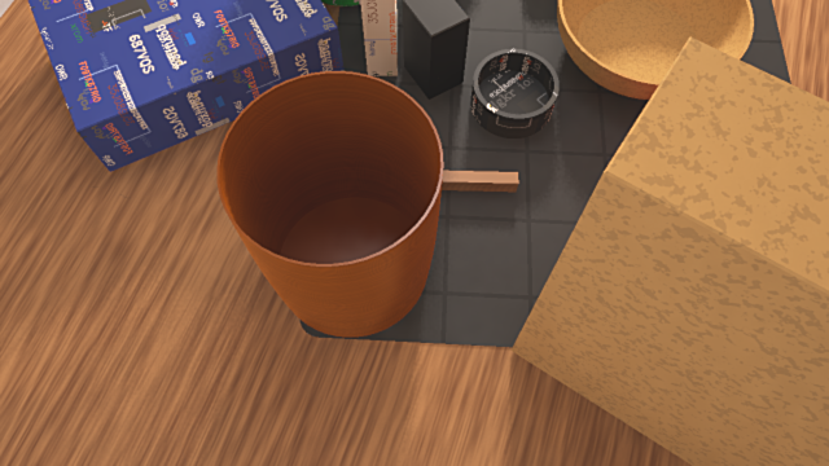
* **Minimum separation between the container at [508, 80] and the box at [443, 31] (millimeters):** 9
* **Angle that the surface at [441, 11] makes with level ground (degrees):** 0
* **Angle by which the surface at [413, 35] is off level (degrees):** 90
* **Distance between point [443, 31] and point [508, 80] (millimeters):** 80
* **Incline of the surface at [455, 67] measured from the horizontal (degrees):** 90
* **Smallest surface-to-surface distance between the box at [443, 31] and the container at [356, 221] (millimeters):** 87
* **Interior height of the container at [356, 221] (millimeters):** 127
